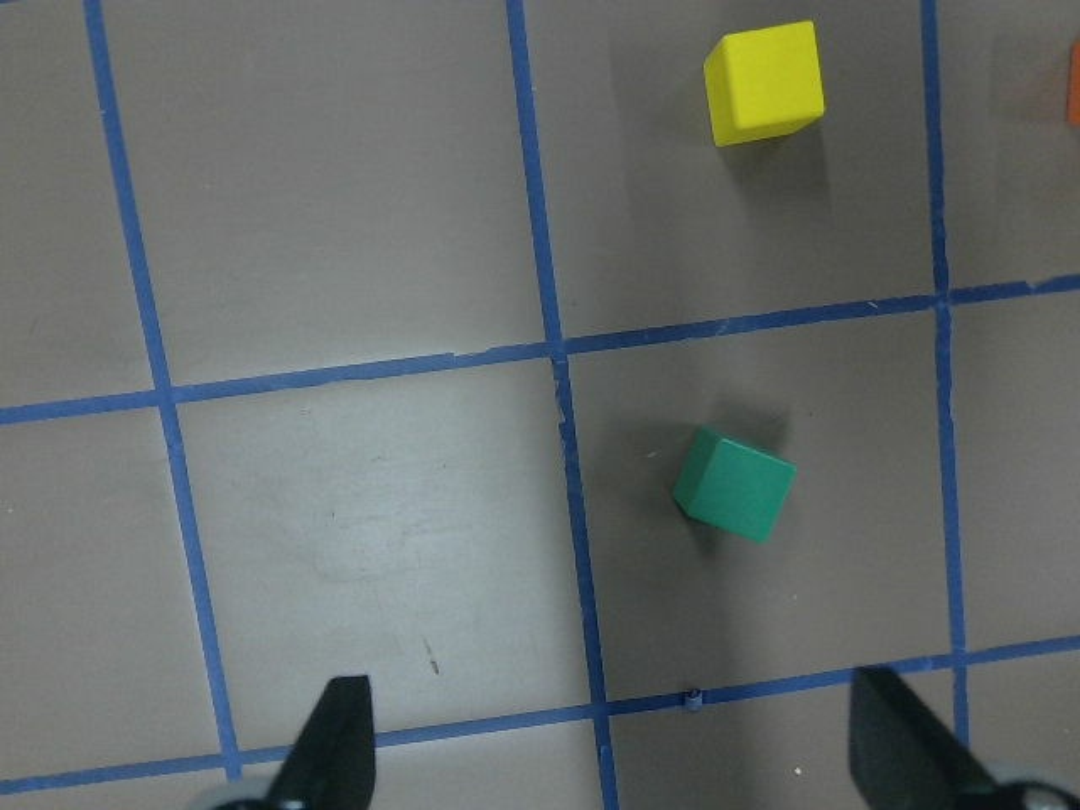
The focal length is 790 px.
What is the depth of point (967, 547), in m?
0.512
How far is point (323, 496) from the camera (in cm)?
48.4
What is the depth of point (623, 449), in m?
0.488
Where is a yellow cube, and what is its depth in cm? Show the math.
Pixel: (763, 75)
Edges: (708, 92), (819, 74)
Size in the image = sqrt((819 - 708)^2 + (92 - 74)^2) = 112 px
Physical size ≈ 6.0 cm
Distance from the camera = focal length * physical size / size in the image = 790 * 6.0 / 112 = 42.3 cm
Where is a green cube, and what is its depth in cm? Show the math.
Pixel: (733, 488)
Edges: (684, 466), (779, 505)
Size in the image = sqrt((779 - 684)^2 + (505 - 466)^2) = 103 px
Physical size ≈ 5.9 cm
Distance from the camera = focal length * physical size / size in the image = 790 * 5.9 / 103 = 45.3 cm
